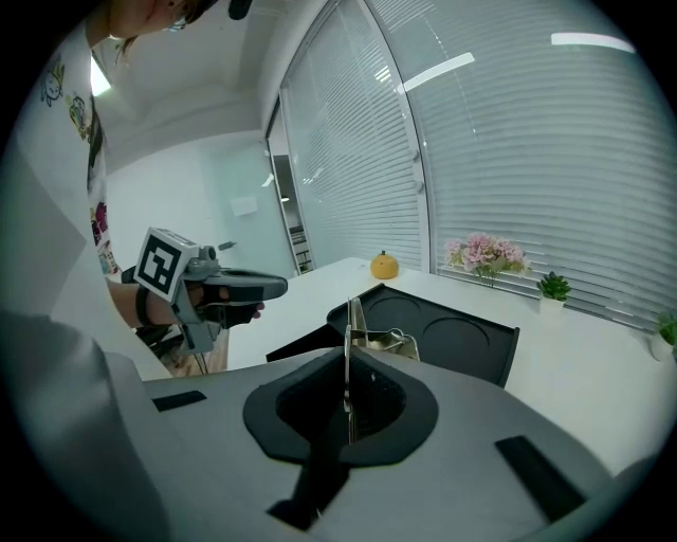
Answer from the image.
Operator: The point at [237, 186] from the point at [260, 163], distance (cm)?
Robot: 46.4
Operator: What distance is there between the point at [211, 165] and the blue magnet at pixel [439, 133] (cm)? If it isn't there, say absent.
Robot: absent
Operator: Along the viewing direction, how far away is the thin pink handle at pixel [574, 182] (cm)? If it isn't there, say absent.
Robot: absent
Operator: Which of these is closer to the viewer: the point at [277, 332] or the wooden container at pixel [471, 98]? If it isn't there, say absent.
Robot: absent
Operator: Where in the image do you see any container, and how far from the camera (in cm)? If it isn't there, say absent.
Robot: [454, 348], 16.1cm
